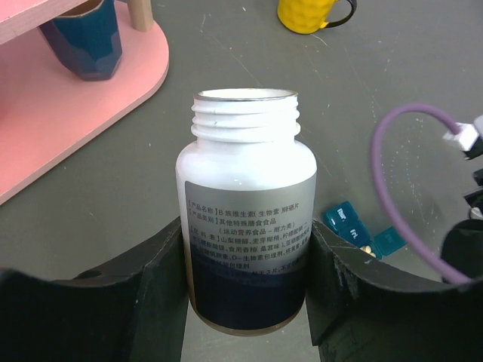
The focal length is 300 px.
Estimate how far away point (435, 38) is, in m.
0.564
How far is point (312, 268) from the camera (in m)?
0.114
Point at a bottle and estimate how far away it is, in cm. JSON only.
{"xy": [245, 176], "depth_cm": 9.2}
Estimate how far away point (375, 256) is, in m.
0.378
